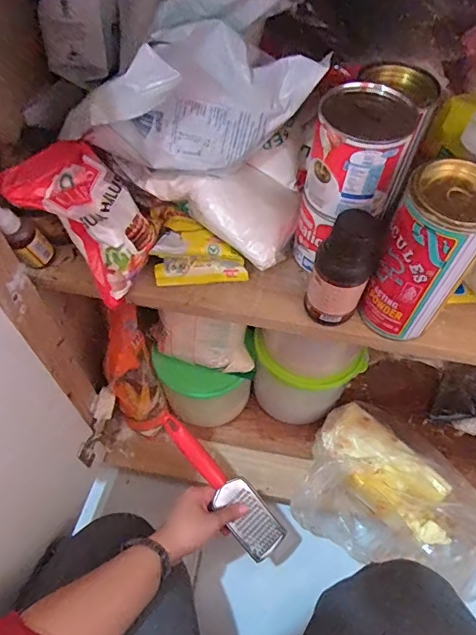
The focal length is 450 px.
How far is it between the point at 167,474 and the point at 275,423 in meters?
0.199

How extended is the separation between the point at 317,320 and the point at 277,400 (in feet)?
1.196

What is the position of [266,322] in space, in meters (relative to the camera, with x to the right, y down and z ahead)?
(0.028, 0.007, 0.440)

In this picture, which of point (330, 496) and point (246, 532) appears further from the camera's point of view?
point (330, 496)

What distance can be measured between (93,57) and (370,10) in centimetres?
28.5

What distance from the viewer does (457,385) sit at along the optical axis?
2.515 ft

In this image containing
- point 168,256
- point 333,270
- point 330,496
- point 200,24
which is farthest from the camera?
point 330,496

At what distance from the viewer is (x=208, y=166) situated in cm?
40.8

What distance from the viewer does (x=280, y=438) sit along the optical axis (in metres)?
0.748

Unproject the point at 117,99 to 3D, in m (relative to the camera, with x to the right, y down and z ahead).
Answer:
(-0.085, -0.151, 0.333)

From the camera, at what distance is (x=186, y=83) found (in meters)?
0.352

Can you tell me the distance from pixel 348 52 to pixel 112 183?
0.300m

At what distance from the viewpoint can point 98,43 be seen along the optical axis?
0.419 m

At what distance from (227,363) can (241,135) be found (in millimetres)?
322

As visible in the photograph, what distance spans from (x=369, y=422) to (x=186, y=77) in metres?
0.527

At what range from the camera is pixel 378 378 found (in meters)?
0.818

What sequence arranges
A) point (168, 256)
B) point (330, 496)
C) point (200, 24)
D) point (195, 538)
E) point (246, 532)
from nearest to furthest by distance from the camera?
point (200, 24), point (168, 256), point (195, 538), point (246, 532), point (330, 496)

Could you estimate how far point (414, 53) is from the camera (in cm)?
53.2

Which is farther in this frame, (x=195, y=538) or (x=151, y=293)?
(x=195, y=538)

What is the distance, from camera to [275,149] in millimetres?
445

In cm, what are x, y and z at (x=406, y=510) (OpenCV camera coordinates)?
(25.3, 29.1, 65.8)

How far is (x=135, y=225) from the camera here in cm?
41.6

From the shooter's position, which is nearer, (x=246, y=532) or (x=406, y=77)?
(x=406, y=77)
